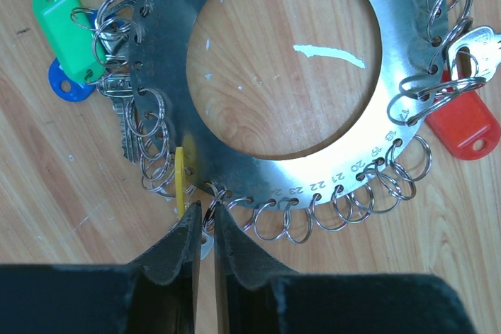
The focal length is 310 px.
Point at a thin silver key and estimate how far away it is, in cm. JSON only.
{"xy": [484, 42], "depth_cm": 12.9}
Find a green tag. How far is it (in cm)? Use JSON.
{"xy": [69, 37], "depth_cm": 13.8}
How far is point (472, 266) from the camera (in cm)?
16.7
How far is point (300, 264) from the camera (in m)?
0.17
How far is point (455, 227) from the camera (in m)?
0.16
